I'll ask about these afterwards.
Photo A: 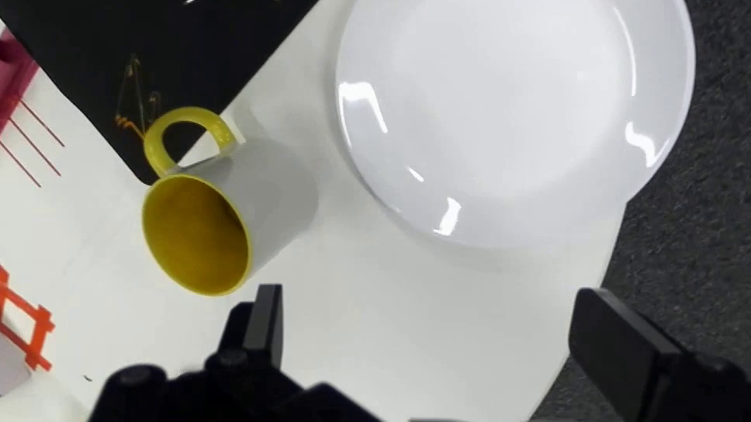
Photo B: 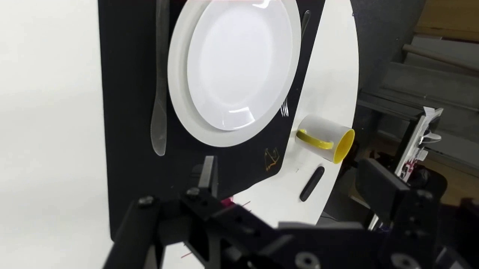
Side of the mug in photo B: right.
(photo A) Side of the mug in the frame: left.
